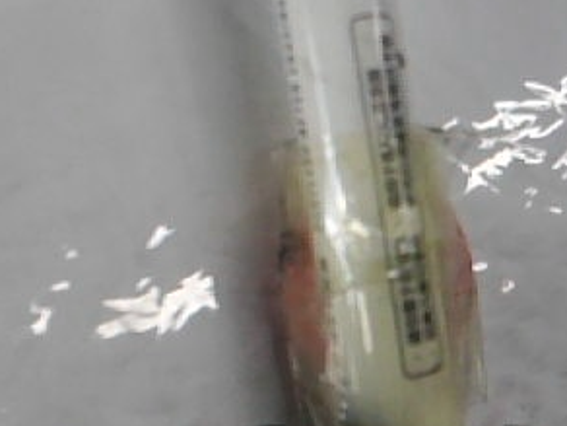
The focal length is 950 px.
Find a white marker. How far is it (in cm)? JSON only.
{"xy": [387, 267], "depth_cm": 10.5}
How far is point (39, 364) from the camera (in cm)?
12.0
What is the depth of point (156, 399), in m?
0.13
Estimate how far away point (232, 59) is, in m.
0.14
